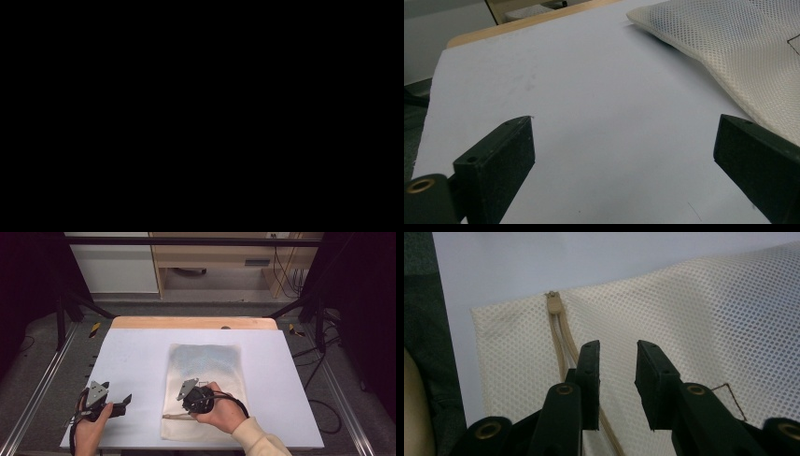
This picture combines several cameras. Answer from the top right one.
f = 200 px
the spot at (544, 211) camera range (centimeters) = 20.5
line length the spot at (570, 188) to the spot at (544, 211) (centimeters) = 3.4
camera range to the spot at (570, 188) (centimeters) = 21.0
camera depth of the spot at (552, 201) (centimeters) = 20.9
